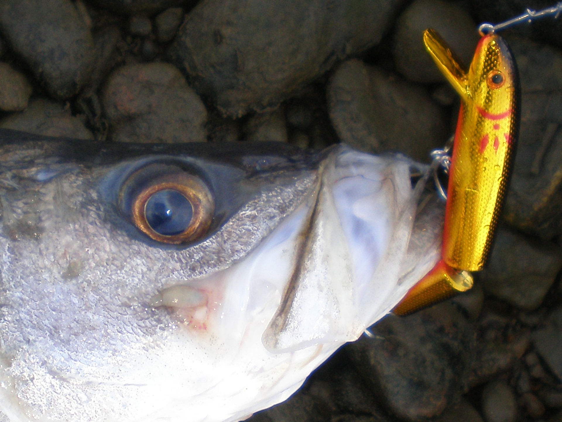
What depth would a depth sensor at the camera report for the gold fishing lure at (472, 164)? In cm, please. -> 18.9
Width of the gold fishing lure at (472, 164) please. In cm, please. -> 1.9
